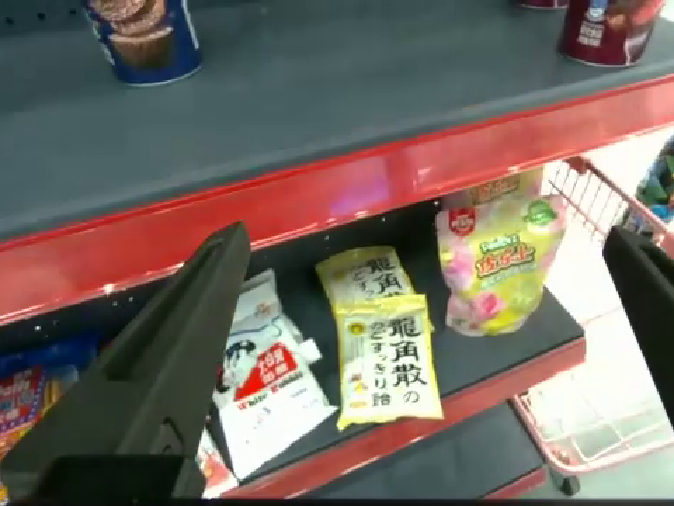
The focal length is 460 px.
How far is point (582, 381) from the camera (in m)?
1.18
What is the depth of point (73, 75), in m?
0.36
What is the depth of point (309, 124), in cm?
29.0
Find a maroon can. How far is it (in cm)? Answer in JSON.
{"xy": [607, 34], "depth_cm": 32.9}
